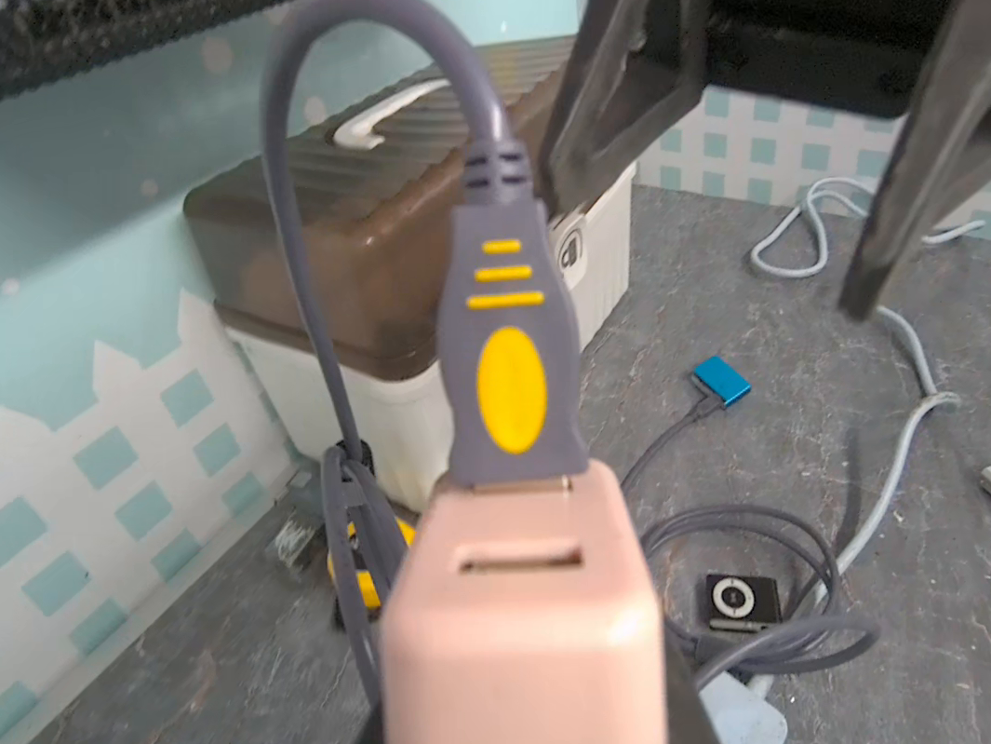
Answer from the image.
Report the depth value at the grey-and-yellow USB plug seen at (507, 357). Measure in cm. 7.7 centimetres
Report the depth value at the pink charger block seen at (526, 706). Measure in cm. 5.3 centimetres
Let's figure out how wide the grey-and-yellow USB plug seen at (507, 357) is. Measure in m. 0.017 metres
